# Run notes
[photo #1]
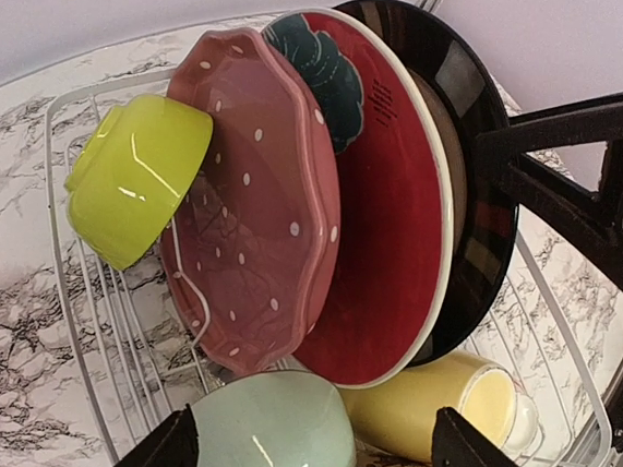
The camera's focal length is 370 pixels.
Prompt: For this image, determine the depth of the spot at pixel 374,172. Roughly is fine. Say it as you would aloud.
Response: Sixteen centimetres

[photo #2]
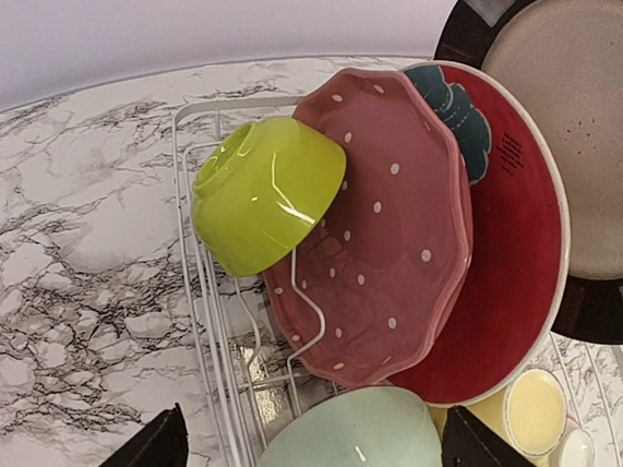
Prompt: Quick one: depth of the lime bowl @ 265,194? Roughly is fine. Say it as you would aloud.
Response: Nineteen centimetres

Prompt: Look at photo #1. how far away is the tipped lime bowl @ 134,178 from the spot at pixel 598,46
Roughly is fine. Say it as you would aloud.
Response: Sixty-six centimetres

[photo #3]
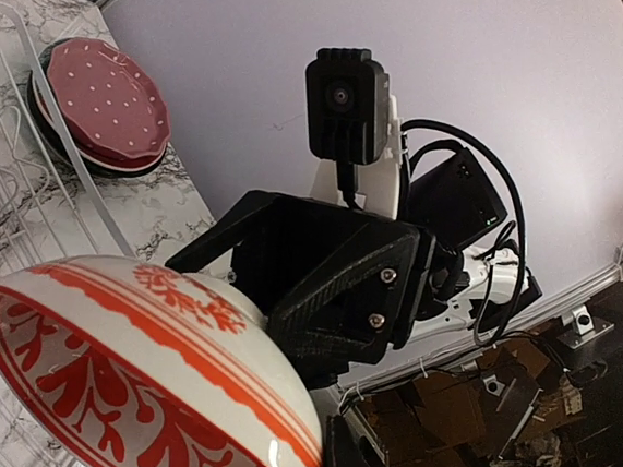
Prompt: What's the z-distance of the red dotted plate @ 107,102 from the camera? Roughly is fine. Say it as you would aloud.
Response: Thirty-nine centimetres

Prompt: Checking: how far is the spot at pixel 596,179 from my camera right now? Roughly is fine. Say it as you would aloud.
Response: Fifty-seven centimetres

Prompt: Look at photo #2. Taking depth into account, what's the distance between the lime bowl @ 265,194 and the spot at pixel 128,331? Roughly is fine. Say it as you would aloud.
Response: Eighteen centimetres

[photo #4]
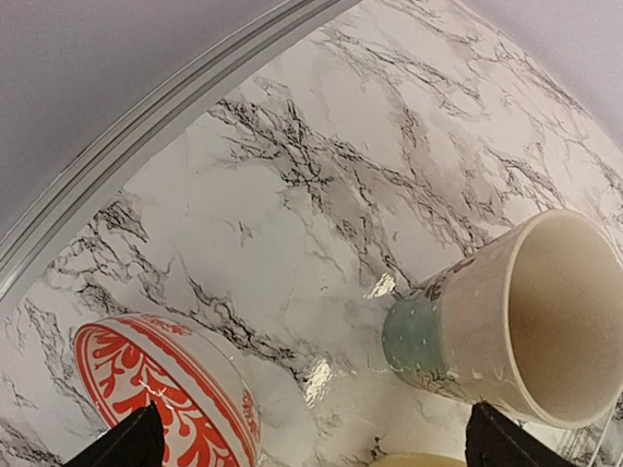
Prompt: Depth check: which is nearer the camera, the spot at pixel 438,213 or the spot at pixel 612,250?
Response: The spot at pixel 612,250

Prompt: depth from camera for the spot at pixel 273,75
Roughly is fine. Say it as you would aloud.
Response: Twenty-nine centimetres

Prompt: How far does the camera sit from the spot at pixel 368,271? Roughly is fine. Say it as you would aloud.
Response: Twenty-five centimetres

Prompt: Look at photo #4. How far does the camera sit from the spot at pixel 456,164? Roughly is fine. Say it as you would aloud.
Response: Thirty centimetres

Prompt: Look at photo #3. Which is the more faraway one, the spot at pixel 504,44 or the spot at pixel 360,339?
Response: The spot at pixel 504,44

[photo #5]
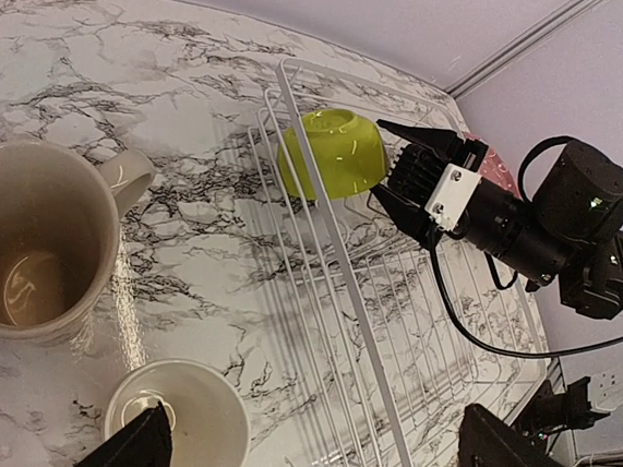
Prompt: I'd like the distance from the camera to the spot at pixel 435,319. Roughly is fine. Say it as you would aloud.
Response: Forty-eight centimetres

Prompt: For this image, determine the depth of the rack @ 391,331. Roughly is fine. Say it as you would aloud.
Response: Forty-two centimetres

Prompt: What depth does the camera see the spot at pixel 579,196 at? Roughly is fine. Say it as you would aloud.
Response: Twenty-one centimetres

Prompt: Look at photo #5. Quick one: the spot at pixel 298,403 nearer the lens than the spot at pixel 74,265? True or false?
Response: False

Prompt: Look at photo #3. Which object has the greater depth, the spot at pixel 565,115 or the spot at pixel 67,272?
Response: The spot at pixel 565,115

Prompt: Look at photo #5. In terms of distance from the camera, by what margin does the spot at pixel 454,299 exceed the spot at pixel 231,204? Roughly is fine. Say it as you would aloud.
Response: Seventeen centimetres

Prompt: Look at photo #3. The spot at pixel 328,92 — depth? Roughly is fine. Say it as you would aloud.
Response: Sixteen centimetres

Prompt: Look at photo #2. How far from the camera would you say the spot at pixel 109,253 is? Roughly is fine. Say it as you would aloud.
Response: Thirty centimetres

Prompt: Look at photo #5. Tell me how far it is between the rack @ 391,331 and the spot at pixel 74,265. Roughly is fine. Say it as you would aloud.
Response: Thirty-four centimetres

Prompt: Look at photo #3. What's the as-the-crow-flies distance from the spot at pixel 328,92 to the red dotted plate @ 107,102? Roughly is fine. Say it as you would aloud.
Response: Thirty-six centimetres

